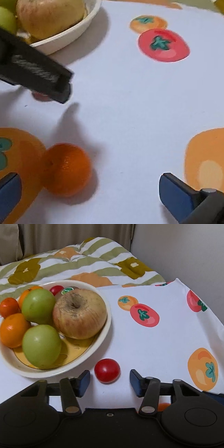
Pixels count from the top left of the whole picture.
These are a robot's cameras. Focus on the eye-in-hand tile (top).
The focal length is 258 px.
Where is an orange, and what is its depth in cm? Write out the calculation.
Position in the image: (67, 174)
Edge pixels: (66, 197), (67, 143)
Size in pixels = √((67 - 66)² + (197 - 143)²) = 54 px
Real size ≈ 3.6 cm
Depth = focal length × real size / size in pixels = 258 × 3.6 / 54 = 17.2 cm
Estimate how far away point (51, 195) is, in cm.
17.9
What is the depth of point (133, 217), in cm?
16.5
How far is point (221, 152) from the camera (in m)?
0.187
